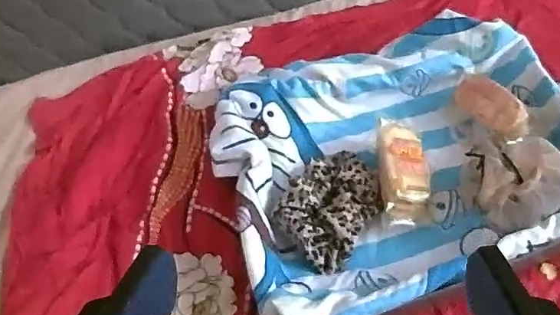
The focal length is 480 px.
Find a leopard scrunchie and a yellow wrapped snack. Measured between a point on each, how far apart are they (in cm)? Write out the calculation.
Leopard scrunchie: at (328, 206), depth ≈ 38.1 cm
Yellow wrapped snack: at (404, 177), depth ≈ 37.8 cm
Gap in the image plane ≈ 6.6 cm
Depth gap = 38.1 − 37.8 = 0.3 cm
Straight-line distance = √(gap in the image plane² + depth gap²) = √(6.6² + 0.3²) = 6.6 cm
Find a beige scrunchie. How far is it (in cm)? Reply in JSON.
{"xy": [525, 179], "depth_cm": 34.9}
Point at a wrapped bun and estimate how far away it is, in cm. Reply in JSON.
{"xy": [489, 100], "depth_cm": 42.2}
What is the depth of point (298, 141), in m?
0.449
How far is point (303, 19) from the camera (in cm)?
58.6
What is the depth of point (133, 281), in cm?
9.3
